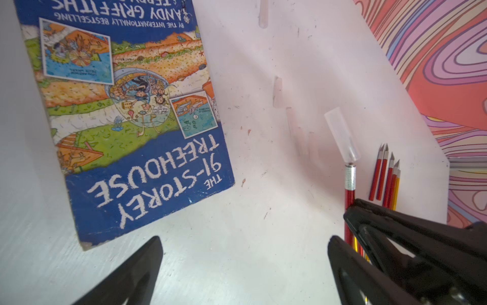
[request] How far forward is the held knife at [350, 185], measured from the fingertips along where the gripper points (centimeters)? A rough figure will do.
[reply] Around 5 cm
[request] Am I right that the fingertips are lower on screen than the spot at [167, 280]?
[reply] No
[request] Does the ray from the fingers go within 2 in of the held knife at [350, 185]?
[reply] No
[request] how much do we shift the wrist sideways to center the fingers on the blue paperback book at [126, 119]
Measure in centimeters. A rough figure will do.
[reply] Left by 10 cm
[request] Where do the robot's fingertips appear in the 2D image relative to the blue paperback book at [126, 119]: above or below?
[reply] Below
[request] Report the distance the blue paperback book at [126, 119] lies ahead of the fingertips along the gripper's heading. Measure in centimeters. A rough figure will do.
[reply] Around 7 cm
